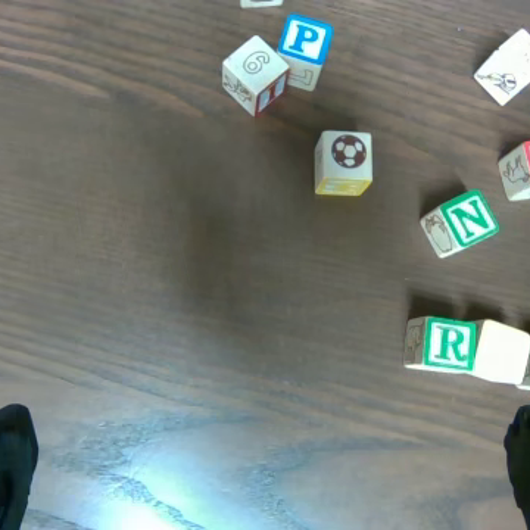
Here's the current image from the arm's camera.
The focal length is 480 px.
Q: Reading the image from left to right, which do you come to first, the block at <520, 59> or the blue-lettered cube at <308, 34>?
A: the blue-lettered cube
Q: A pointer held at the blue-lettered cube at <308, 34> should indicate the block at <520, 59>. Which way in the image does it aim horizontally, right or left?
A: right
